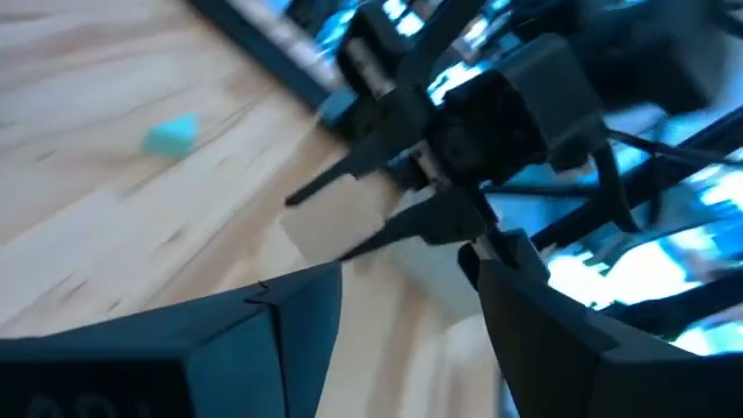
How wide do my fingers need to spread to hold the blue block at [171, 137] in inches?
I'd put it at 1.9 in.
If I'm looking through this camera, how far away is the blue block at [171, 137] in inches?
Around 15.7 in.
